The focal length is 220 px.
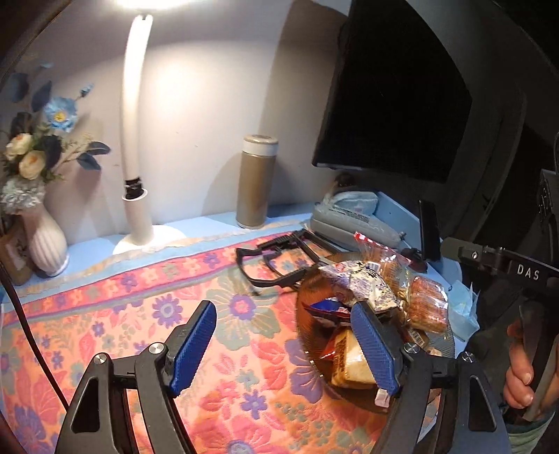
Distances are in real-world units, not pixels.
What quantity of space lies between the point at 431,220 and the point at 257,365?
20.97 inches

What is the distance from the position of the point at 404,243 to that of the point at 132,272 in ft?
2.226

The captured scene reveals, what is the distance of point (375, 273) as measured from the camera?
0.750 ft

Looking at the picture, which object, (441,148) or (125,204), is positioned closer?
(125,204)

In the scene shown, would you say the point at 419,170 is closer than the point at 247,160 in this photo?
No

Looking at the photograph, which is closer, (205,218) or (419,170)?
(205,218)

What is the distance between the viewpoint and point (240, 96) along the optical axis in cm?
34.4

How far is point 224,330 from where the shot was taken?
0.280 metres

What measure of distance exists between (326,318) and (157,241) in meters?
0.331

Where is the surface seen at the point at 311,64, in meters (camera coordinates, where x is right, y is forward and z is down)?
(0.067, 0.346, -0.403)

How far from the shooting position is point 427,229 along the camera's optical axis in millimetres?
458

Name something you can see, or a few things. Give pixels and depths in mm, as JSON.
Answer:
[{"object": "brown plate", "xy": [301, 307], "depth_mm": 267}, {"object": "brown flask", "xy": [256, 182], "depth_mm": 412}, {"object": "white lamp", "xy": [134, 174], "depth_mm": 280}, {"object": "pale square pack", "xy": [349, 363], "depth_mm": 209}, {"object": "orange cracker pack", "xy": [428, 307], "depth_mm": 237}, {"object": "blue-and-white chip bag", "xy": [363, 286], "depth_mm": 217}]

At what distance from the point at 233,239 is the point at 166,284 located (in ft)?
0.531

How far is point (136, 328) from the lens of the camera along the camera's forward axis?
241mm

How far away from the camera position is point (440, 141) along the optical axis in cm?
59.9

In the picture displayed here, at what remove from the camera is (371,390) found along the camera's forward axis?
0.206m

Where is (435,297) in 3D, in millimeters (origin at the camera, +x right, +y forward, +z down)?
(224, 246, 72)

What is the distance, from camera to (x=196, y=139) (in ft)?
1.190
